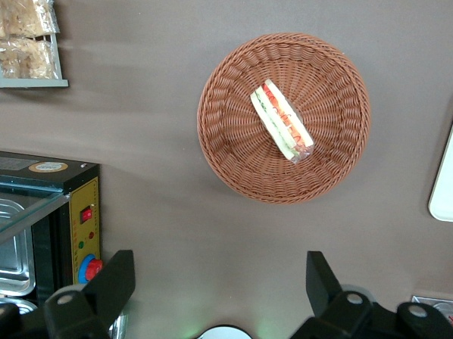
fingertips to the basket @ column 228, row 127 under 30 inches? yes
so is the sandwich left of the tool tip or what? no
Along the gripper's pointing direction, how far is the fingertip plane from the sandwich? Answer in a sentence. Ignoring sideways offset, the sandwich is ahead of the fingertips along the gripper's pointing direction by 12.2 inches.
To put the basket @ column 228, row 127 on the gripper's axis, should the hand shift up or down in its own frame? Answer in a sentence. To aim directly at the basket @ column 228, row 127, the end effector must shift, in its own frame, up.
